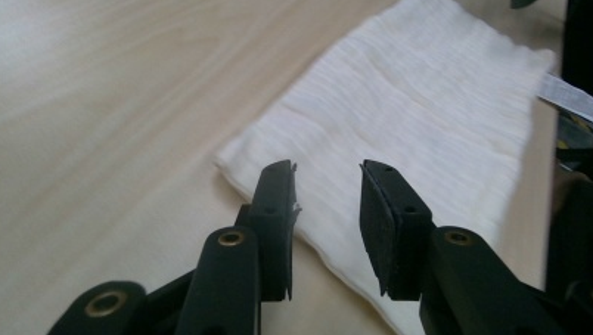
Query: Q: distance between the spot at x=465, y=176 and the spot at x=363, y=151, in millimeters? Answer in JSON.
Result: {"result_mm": 72}
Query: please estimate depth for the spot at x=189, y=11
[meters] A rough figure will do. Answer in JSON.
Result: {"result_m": 0.22}
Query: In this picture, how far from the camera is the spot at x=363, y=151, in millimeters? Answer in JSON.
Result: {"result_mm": 187}
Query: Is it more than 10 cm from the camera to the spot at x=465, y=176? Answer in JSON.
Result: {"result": true}
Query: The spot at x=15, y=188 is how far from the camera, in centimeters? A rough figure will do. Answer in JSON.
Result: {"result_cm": 13}
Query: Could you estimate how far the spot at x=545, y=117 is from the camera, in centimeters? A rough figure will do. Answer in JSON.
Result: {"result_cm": 26}
